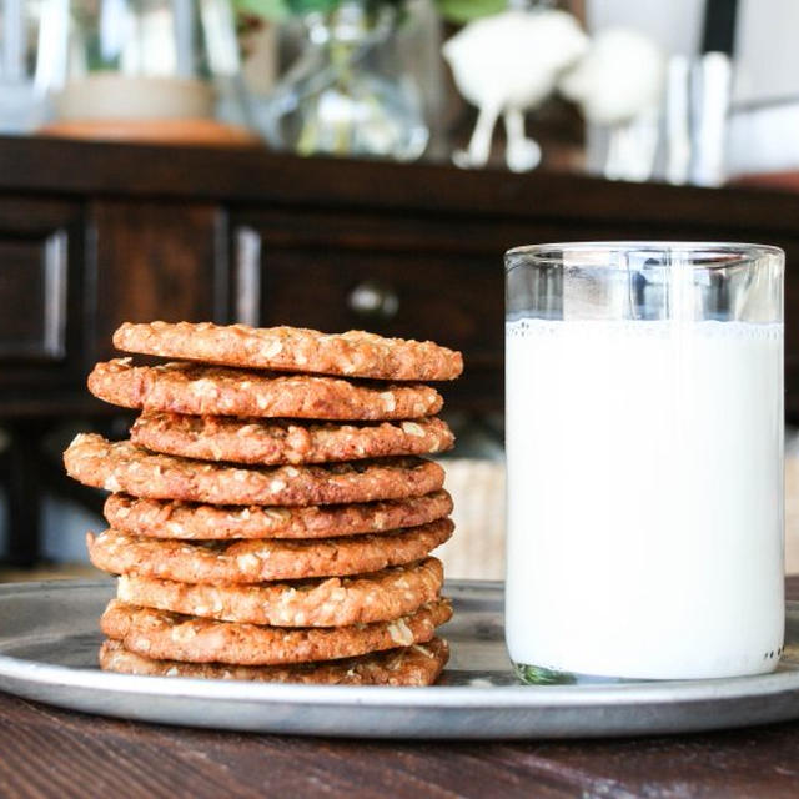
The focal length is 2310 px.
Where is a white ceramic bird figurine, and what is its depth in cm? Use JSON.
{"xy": [511, 75], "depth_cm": 161.8}
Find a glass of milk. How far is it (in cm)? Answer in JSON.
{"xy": [644, 460], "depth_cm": 59.3}
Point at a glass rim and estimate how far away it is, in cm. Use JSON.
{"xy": [652, 247], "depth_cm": 59.0}
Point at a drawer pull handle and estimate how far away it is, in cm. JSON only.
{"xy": [373, 301], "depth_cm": 136.8}
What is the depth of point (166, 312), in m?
1.282
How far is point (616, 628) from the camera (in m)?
0.595
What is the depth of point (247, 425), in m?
0.592
